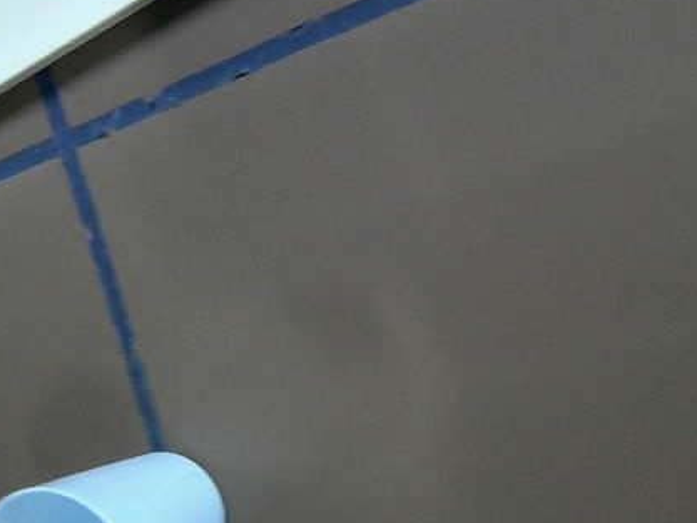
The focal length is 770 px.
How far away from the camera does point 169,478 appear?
1.099 ft

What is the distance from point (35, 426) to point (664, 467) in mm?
294

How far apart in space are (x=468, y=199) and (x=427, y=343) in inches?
2.41

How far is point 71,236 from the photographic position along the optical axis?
37.3cm

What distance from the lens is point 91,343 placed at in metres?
0.373

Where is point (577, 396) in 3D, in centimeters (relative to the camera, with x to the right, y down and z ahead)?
(9.0, 5.3, 29.9)

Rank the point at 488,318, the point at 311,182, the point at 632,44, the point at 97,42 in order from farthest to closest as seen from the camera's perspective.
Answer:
the point at 97,42 > the point at 311,182 > the point at 488,318 > the point at 632,44

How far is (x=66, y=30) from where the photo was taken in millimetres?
363

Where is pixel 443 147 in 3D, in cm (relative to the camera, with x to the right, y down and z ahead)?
(3.8, -4.5, 31.1)

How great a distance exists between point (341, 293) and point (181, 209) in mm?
85

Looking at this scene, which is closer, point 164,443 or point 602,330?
point 602,330

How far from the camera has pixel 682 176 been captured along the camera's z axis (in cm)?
28.3

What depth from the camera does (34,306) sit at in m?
0.382

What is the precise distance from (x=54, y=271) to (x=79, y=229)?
26 mm

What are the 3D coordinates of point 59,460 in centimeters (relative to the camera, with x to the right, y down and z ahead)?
(-14.4, 9.9, 38.4)

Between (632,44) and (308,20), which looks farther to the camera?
(308,20)

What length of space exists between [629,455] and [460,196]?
120mm

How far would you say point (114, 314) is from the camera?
14.47 inches

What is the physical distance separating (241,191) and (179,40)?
0.072 metres

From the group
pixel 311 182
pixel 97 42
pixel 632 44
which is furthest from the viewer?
pixel 97 42

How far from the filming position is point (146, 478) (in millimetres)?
325

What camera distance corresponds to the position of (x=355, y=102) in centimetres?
32.2

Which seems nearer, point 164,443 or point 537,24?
point 537,24
